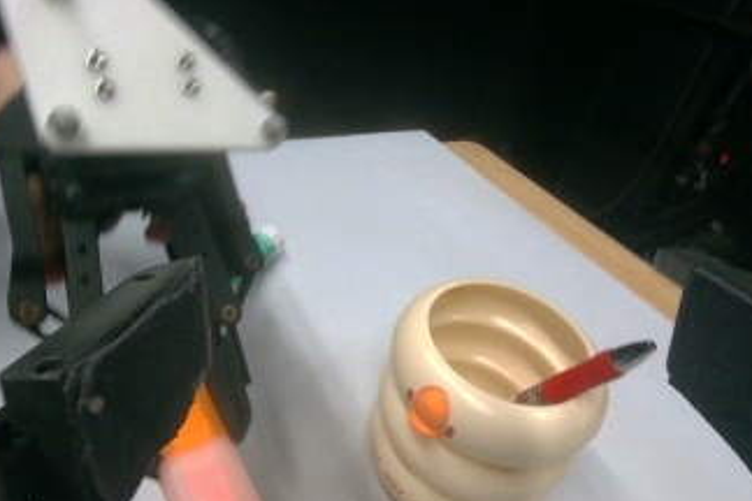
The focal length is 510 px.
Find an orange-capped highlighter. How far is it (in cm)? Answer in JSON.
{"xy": [207, 488], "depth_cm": 16.7}
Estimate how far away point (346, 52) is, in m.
1.153
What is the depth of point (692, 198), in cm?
180.7
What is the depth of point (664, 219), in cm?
178.1
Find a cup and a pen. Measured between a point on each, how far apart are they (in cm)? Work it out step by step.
Cup: at (472, 451), depth ≈ 20.6 cm
Pen: at (611, 362), depth ≈ 19.1 cm
Difference in the image plane ≈ 6.4 cm
Depth difference = 20.6 - 19.1 = 1.5 cm
Total distance = sqrt(difference in the image plane^2 + depth difference^2) = sqrt(6.4^2 + 1.5^2) = 6.6 cm
